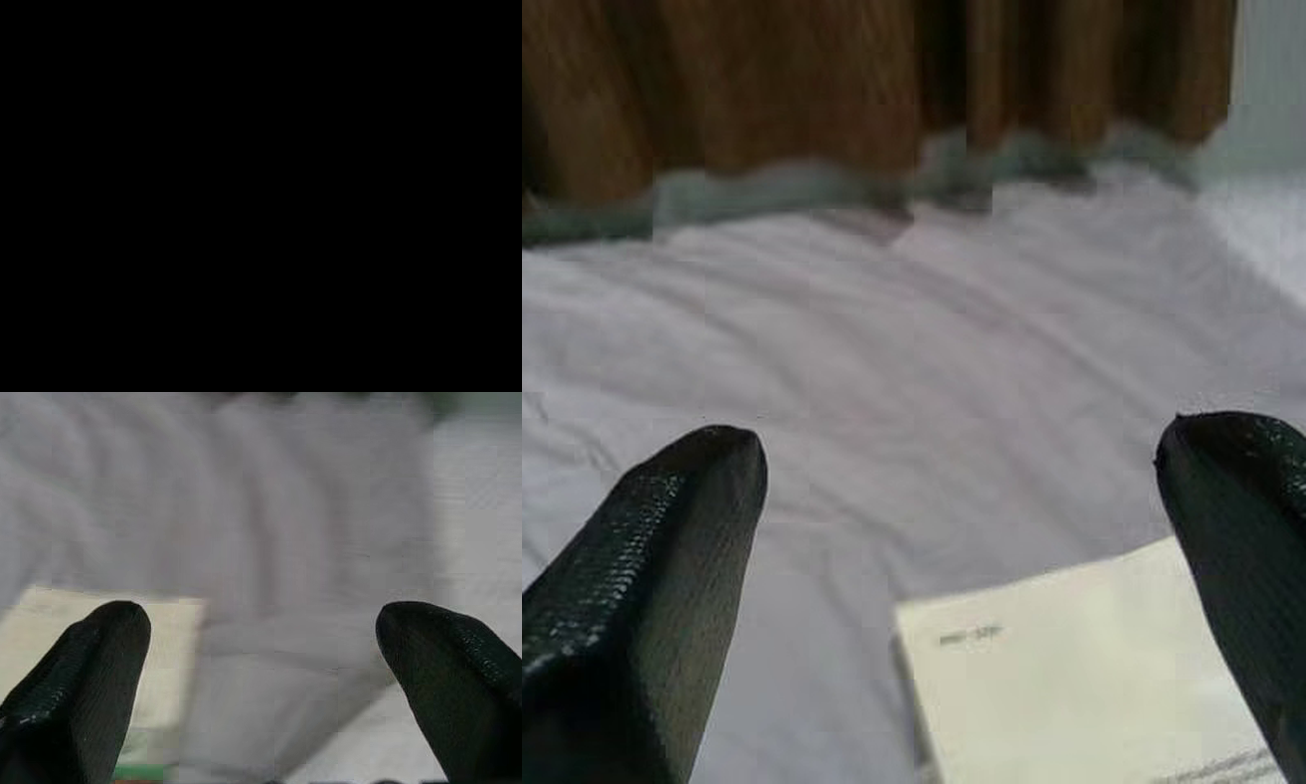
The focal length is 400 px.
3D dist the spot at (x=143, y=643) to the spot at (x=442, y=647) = 6.9 centimetres.
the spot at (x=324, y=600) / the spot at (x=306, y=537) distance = 11.8 centimetres.
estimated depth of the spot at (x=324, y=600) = 44.9 centimetres.
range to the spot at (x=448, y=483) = 68.7 centimetres.
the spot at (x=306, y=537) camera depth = 53.5 centimetres.
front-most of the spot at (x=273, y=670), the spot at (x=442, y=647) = The spot at (x=442, y=647).
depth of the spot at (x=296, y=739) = 31.1 centimetres.
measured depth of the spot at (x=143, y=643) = 10.1 centimetres.
